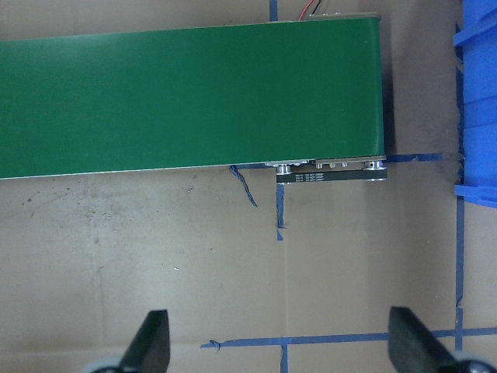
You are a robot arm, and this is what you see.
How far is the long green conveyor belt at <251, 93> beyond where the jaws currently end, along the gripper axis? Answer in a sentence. Counting only the direction the gripper points, the long green conveyor belt at <251, 93> is ahead of the jaw tips by 0.252 m.
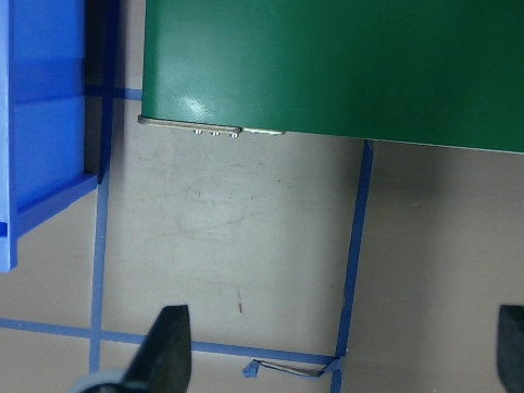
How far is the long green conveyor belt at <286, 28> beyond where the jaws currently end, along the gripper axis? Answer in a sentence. Counting only the direction the gripper points, the long green conveyor belt at <286, 28> is ahead of the jaw tips by 0.233 m.
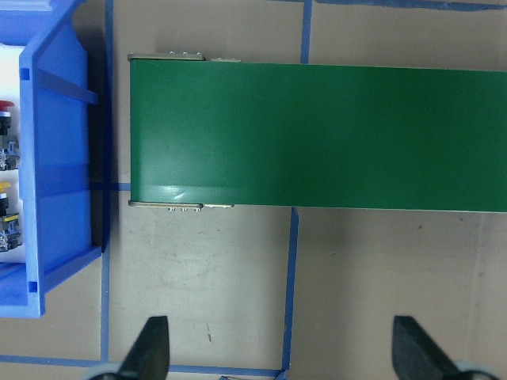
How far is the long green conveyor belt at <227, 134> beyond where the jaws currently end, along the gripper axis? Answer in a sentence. Counting only the direction the gripper points, the long green conveyor belt at <227, 134> is ahead of the jaw tips by 0.243 m.
